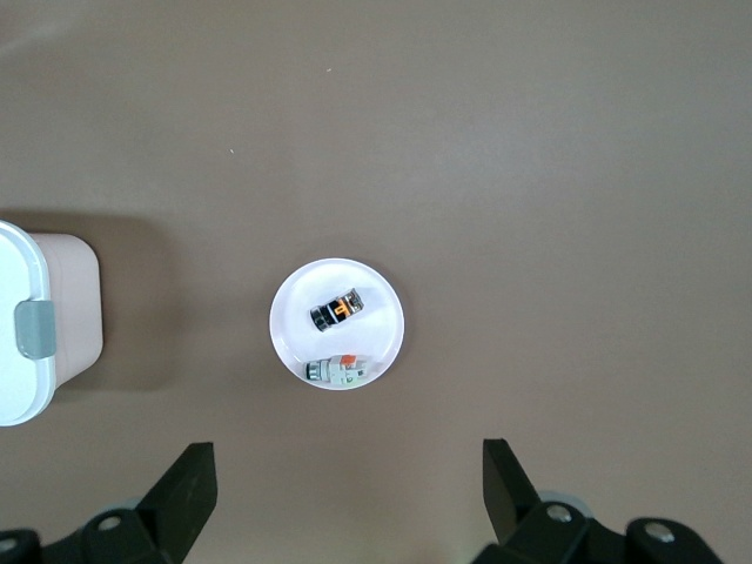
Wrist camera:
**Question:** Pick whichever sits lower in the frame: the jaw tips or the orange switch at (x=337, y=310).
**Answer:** the jaw tips

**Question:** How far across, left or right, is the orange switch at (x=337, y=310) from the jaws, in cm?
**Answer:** left by 4

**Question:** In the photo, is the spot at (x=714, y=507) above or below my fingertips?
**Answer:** below

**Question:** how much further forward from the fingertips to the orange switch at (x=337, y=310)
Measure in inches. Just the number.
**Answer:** 17

